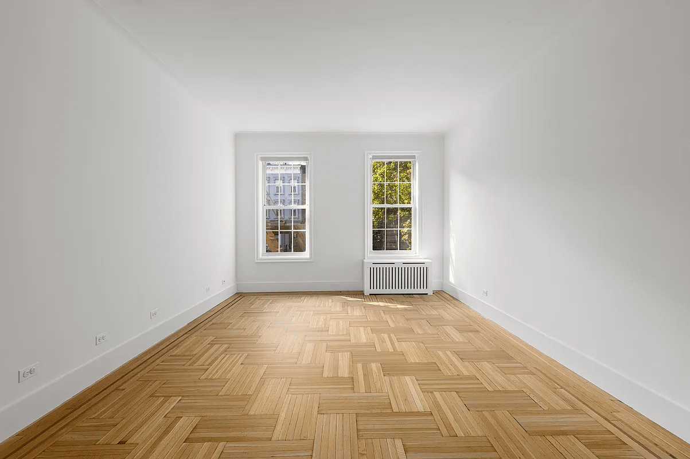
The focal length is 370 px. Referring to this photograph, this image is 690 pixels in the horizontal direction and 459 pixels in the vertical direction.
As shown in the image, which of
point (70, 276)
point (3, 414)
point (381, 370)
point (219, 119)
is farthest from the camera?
point (219, 119)

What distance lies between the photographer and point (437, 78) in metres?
4.27

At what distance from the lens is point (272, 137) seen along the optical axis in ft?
22.1

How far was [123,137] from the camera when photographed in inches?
127

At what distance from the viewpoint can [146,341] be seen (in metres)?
3.57

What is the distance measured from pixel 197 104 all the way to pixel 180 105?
0.54 m

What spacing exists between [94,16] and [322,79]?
2183mm

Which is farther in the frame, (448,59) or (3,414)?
(448,59)

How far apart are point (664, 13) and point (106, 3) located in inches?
150

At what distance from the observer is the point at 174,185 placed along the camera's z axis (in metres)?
4.24

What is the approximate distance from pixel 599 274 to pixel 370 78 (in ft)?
9.83

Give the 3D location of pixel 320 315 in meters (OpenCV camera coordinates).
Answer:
(-0.33, 1.16, 5.00)

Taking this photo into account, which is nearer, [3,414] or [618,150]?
[3,414]

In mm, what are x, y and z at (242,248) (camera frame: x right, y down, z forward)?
(-1858, 348, 6707)

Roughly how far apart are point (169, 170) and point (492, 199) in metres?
3.86

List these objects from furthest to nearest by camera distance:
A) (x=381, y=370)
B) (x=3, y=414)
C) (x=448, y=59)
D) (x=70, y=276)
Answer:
(x=448, y=59) → (x=381, y=370) → (x=70, y=276) → (x=3, y=414)

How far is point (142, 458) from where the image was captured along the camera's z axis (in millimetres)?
1861

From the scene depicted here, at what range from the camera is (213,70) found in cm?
404

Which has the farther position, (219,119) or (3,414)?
(219,119)

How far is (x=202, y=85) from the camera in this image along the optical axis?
14.7 feet

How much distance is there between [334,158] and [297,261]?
2002mm

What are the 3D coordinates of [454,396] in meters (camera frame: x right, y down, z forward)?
(0.76, 1.16, 2.56)

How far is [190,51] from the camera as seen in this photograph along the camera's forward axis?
3.60 m
